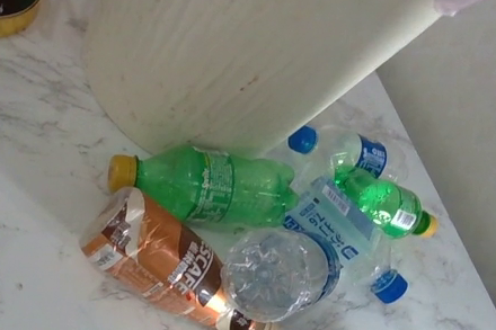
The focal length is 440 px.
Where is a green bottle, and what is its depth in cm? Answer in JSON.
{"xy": [200, 185], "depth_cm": 34.3}
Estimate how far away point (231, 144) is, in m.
0.380
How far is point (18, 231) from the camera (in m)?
0.304
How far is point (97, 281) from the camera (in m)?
0.318
